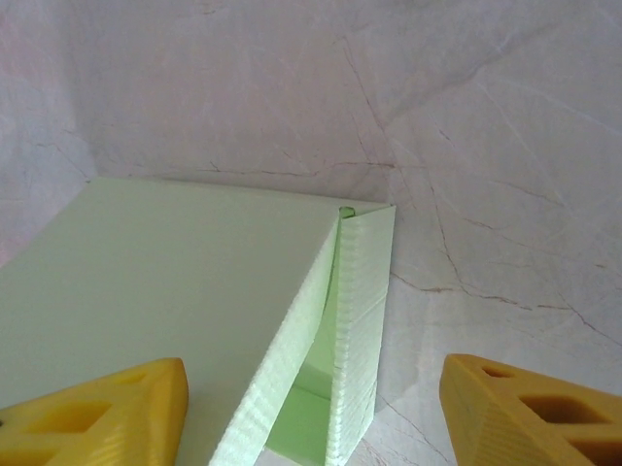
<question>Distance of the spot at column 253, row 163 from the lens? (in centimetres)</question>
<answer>It's 19.4 cm away.</answer>
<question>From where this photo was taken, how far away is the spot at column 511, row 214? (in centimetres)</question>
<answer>The camera is 13.8 cm from the spot at column 511, row 214.</answer>
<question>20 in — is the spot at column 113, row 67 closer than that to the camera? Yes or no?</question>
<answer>yes</answer>
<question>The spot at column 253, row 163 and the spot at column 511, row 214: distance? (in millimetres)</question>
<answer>119 mm</answer>
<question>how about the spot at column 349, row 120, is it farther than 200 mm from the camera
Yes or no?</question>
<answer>no</answer>
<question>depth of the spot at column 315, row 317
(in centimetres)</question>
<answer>Close to 12.7 cm.</answer>
